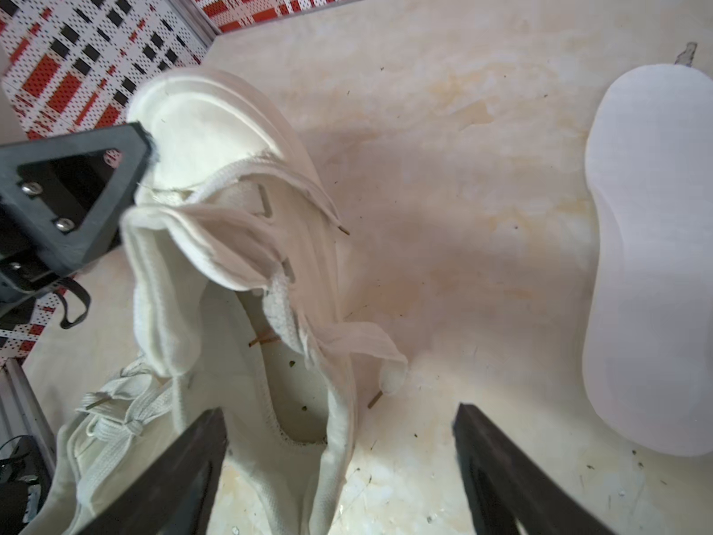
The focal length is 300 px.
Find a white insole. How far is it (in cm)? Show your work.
Position in the image: (668, 259)
Edges: (668, 454), (673, 64)
Size in the image = sqrt((673 - 668)^2 + (454 - 64)^2) = 390 px
Actual size ≈ 25.0 cm
Depth = focal length * actual size / size in the image = 300 * 25.0 / 390 = 19.2 cm
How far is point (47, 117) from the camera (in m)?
0.522
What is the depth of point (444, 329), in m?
0.230
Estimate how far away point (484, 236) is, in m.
0.242
